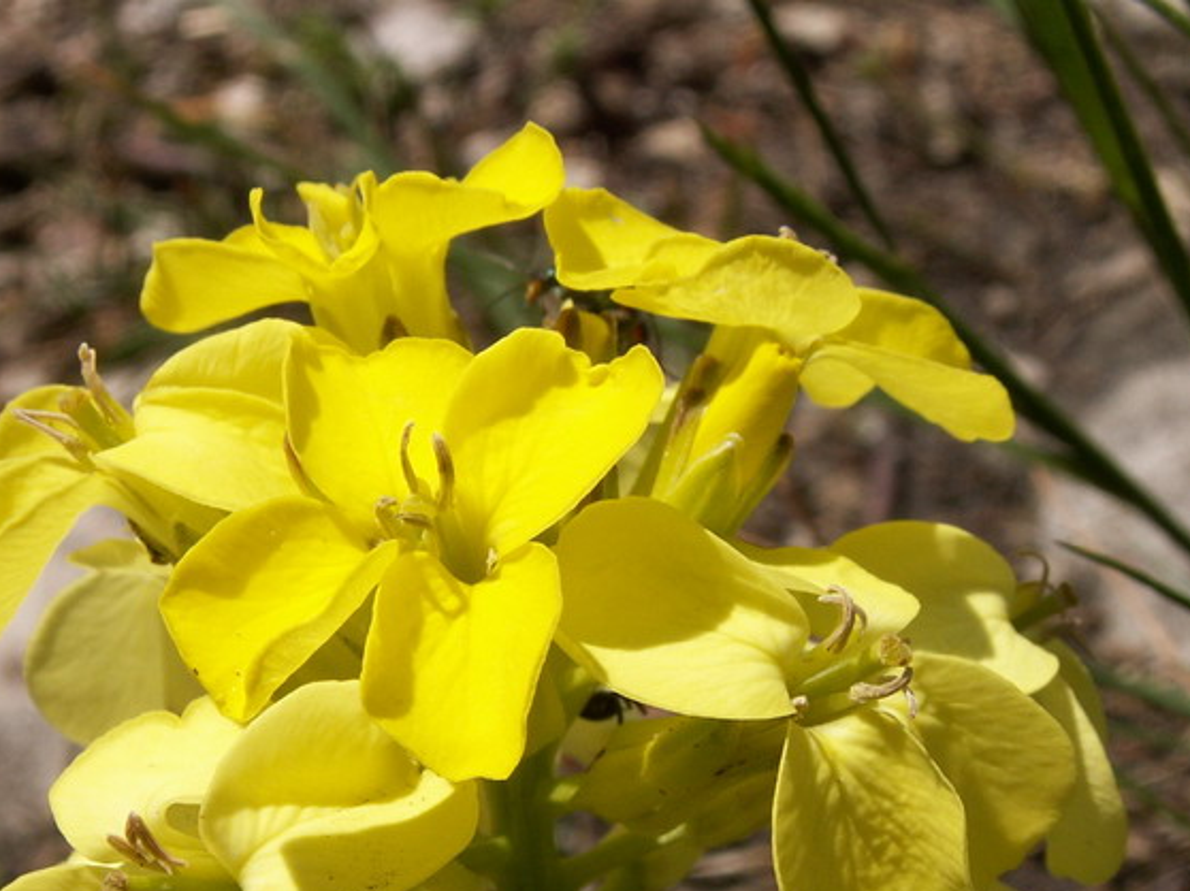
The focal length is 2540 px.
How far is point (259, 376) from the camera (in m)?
0.112
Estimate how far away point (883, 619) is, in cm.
10.4
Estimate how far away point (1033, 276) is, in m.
0.215
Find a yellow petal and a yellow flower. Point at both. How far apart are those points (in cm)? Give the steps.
Yellow petal: pixel (871, 860), depth ≈ 10.0 cm
Yellow flower: pixel (847, 730), depth ≈ 10.2 cm
Offset across the image ≈ 0.5 cm
Depth offset = 10.2 − 10.0 = 0.2 cm
Straight-line distance = √(offset across the image² + depth offset²) = √(0.5² + 0.2²) = 0.5 cm
